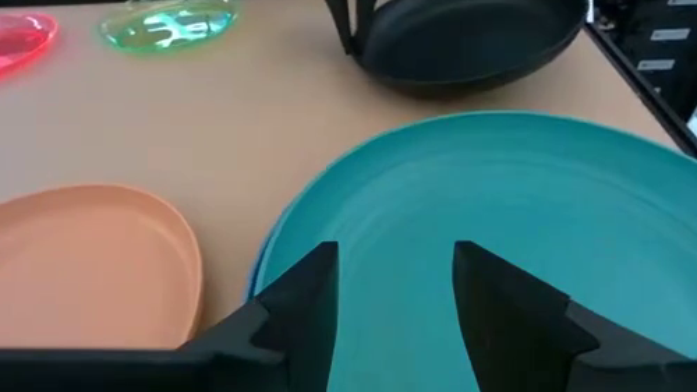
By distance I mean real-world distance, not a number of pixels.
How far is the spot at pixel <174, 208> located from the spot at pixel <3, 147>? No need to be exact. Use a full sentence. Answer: The spot at pixel <3, 147> lies at a distance from the spot at pixel <174, 208> of about 19cm.
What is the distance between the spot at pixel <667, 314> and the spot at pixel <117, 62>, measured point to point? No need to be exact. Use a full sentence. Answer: Measured in 3D, the distance from the spot at pixel <667, 314> to the spot at pixel <117, 62> is 48cm.
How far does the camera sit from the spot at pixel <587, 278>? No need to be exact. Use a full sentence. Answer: From the viewpoint of this photo, the spot at pixel <587, 278> is 23cm away.
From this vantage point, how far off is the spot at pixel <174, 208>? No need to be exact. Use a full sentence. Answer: The distance between the camera and the spot at pixel <174, 208> comes out to 27cm.
